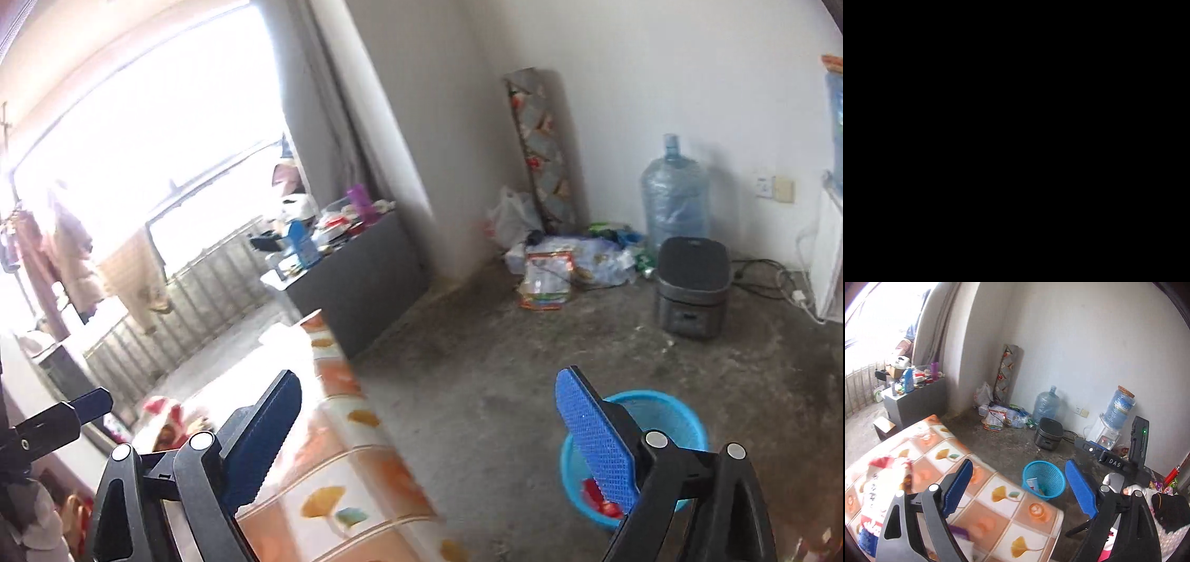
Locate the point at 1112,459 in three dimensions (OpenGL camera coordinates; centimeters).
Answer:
(13.9, -4.8, -15.4)

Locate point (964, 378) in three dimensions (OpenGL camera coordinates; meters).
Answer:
(-0.533, 0.485, -1.189)

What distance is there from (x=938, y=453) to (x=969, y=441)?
76.7cm

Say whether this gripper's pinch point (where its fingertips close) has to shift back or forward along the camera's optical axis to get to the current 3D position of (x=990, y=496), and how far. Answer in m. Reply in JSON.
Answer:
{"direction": "forward", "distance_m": 0.149}

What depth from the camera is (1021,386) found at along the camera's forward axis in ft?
5.15

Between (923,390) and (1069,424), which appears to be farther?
(1069,424)

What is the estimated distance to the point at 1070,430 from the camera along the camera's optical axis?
1581mm

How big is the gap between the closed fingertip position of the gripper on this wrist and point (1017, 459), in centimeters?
94.5

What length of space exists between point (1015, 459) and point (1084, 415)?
0.98 meters

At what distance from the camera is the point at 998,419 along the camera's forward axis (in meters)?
1.32

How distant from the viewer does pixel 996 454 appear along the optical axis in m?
1.04

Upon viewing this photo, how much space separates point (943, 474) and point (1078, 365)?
147.5cm

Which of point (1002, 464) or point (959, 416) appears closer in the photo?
point (1002, 464)

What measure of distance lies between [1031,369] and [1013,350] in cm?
30.7

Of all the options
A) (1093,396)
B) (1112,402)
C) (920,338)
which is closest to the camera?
(920,338)

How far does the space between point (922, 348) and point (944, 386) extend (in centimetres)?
49.4

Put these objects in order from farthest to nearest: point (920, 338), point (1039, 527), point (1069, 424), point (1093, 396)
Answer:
point (1069, 424), point (1093, 396), point (920, 338), point (1039, 527)

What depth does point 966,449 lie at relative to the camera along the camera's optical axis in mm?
387

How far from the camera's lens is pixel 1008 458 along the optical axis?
1040 mm

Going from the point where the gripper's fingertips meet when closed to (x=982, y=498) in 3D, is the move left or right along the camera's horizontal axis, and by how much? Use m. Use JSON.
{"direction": "left", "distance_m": 0.080}

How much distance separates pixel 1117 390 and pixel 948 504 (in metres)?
1.52

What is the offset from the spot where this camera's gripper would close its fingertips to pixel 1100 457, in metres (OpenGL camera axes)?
(0.119, -0.010, -0.031)

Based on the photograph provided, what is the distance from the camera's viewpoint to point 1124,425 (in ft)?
3.99

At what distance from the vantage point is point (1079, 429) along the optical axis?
1534 mm

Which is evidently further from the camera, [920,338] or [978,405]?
[978,405]

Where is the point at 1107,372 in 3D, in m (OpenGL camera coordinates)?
(0.971, 0.586, -1.108)

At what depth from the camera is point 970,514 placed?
22.8 centimetres
